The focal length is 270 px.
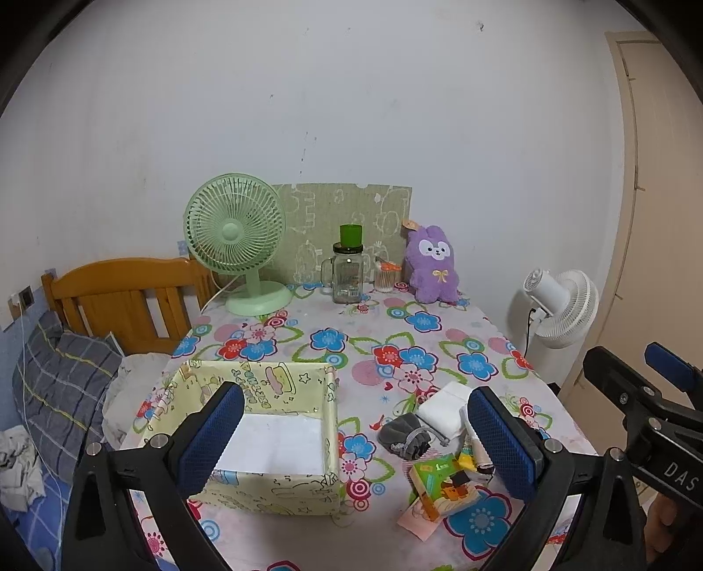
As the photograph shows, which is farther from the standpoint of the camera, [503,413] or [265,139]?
[265,139]

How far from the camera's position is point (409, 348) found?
50.5cm

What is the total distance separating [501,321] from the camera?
0.930m

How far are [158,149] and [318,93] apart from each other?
0.480 meters

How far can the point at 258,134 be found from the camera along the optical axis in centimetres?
56.7

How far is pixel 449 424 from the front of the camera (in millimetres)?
316

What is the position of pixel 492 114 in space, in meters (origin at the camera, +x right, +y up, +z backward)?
(0.417, 0.578, -0.580)

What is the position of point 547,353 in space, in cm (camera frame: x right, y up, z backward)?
(94.5, -22.7, -106.5)

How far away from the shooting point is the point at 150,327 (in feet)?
2.461

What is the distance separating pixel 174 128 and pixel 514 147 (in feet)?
3.332

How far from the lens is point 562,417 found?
0.318m

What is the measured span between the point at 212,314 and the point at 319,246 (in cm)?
34.1

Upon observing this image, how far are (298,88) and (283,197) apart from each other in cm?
31.0

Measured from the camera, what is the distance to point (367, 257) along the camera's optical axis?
76.5 centimetres

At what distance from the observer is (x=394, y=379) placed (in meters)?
0.426

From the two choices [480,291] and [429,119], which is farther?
[480,291]

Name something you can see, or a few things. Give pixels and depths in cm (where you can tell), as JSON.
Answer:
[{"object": "yellow patterned fabric box", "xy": [263, 439], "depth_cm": 30.2}, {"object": "small glass", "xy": [387, 279]}, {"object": "green cup", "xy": [351, 236], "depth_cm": 59.9}, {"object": "purple plush rabbit", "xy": [433, 263], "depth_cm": 66.5}, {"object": "folded white cloth", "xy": [444, 406], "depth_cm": 34.3}, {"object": "grey pouch", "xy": [404, 437], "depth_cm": 28.8}]
